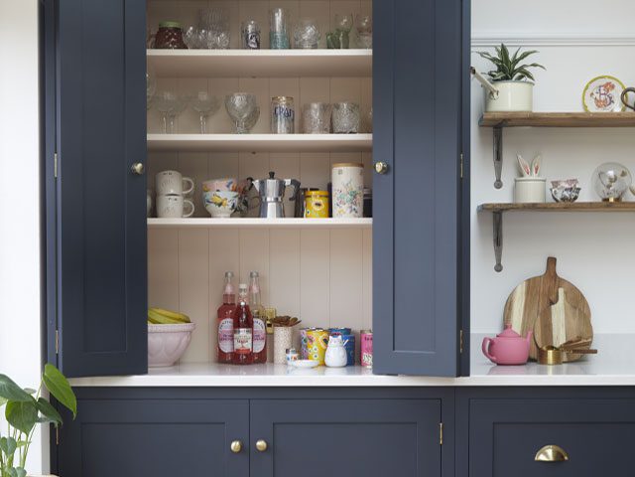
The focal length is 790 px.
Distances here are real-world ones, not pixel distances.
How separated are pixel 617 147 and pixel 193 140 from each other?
1583 mm

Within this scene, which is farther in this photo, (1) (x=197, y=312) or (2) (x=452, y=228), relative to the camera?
(1) (x=197, y=312)

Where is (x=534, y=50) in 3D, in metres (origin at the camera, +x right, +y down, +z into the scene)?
(0.82, -0.71, 2.99)

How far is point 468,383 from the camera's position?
249cm

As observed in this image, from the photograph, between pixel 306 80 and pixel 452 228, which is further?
pixel 306 80

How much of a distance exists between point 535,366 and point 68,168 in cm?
167

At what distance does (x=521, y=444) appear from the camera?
8.26 ft

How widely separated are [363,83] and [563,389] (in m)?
1.30

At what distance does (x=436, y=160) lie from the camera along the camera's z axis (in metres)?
2.47

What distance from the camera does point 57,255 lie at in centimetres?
245

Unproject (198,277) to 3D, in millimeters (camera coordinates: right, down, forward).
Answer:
(-446, 147, 2977)

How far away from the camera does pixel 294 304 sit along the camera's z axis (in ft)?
9.80

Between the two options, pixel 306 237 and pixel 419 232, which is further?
pixel 306 237

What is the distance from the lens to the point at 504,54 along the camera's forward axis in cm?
283

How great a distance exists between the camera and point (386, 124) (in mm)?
2498

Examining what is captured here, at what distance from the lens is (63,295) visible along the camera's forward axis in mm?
2426

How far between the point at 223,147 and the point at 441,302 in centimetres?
98

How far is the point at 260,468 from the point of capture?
252cm

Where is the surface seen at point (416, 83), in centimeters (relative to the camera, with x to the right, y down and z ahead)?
(31, -48, 249)

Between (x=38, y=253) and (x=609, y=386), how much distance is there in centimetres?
184

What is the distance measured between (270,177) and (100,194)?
0.60m
